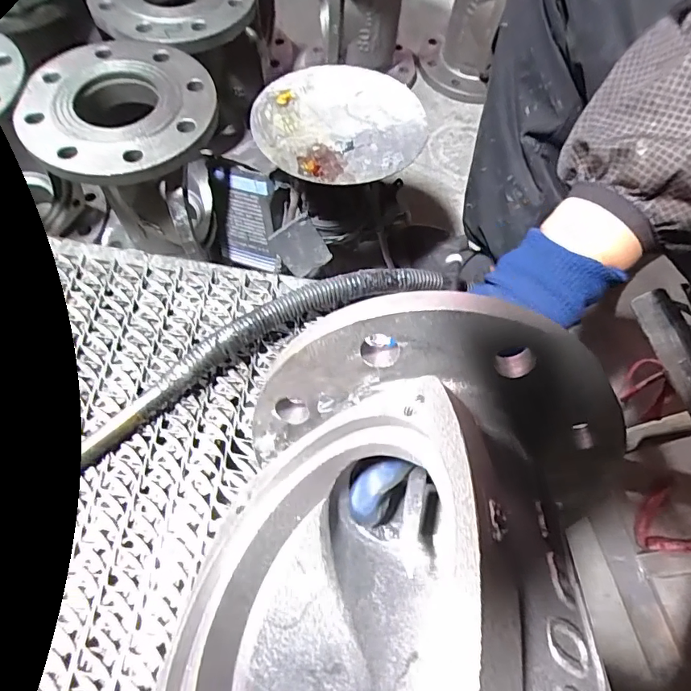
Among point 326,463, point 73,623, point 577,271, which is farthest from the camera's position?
point 73,623

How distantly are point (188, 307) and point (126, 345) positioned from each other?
59 mm

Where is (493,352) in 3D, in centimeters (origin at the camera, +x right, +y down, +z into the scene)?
(6.7, 0.3, 21.3)

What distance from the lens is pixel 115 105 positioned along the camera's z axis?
49.8 centimetres

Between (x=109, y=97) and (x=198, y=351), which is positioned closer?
(x=198, y=351)

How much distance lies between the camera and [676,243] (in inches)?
10.53

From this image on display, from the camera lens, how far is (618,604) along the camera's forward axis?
1.648 feet

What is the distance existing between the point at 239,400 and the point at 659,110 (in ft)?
1.061

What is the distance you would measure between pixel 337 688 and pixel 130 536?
0.190 meters

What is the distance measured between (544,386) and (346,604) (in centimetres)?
14.2

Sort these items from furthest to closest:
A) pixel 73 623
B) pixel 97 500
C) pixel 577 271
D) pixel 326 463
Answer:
pixel 97 500
pixel 73 623
pixel 577 271
pixel 326 463

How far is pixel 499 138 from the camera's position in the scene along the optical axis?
0.442 metres

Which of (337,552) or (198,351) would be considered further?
(198,351)

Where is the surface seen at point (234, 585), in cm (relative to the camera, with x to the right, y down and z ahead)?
(-5.1, 11.0, 21.5)

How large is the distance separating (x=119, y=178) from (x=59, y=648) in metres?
0.379

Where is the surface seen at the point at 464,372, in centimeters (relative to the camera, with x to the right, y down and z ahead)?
(5.5, 1.3, 21.9)

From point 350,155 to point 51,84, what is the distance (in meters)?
0.320

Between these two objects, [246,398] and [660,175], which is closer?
[660,175]

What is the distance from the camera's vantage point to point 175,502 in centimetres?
33.7

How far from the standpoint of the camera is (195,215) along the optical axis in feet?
2.198

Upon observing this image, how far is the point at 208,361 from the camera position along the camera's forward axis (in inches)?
14.04

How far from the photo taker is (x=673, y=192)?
0.250 metres

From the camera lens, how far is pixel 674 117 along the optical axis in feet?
0.795
